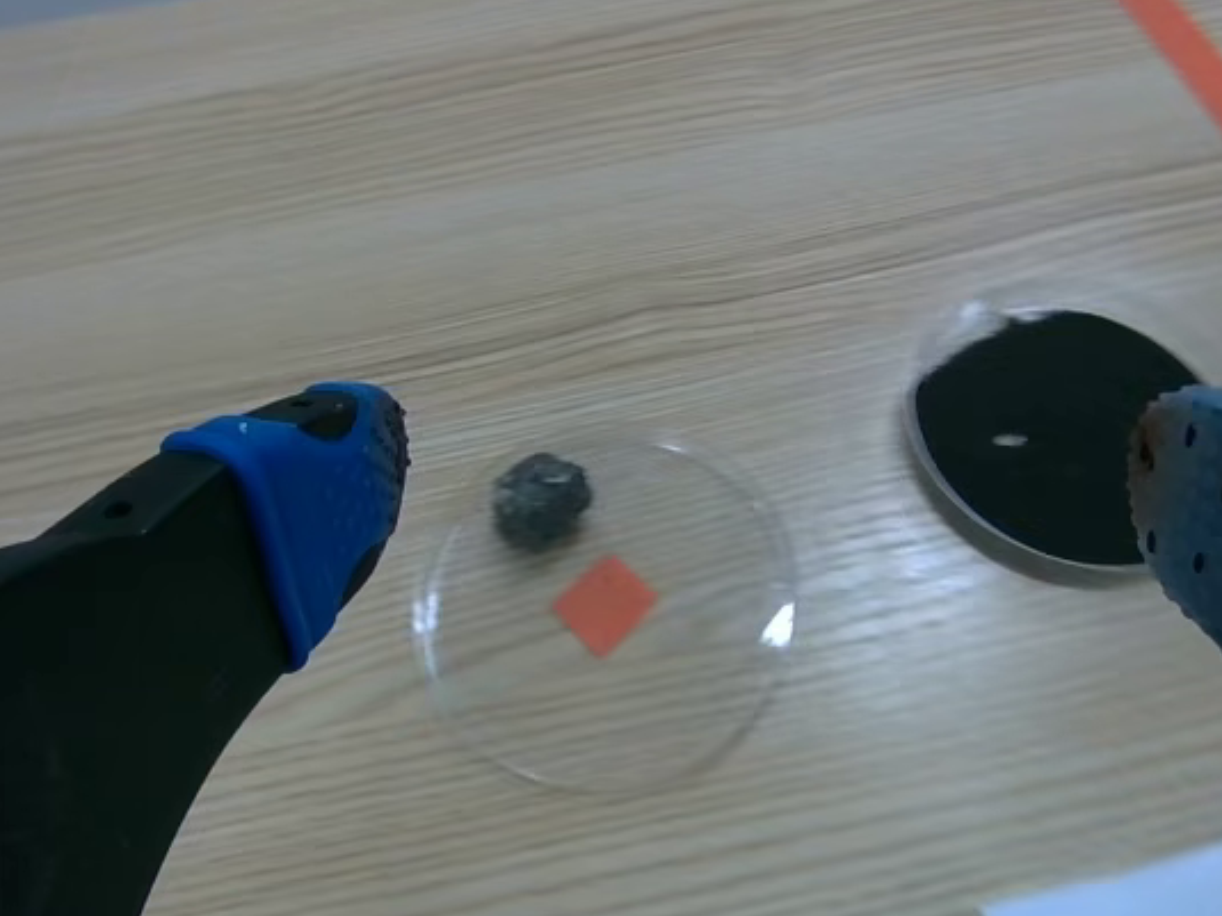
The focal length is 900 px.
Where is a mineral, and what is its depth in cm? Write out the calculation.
Position in the image: (542, 499)
Opposite edges: (492, 503), (590, 503)
Size in pixels = 590 - 492 = 98 px
Real size ≈ 2.4 cm
Depth = focal length · real size / size in pixels = 900 · 2.4 / 98 = 22.0 cm
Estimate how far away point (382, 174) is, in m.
0.305
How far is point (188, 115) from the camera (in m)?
0.329
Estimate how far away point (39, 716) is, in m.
0.063
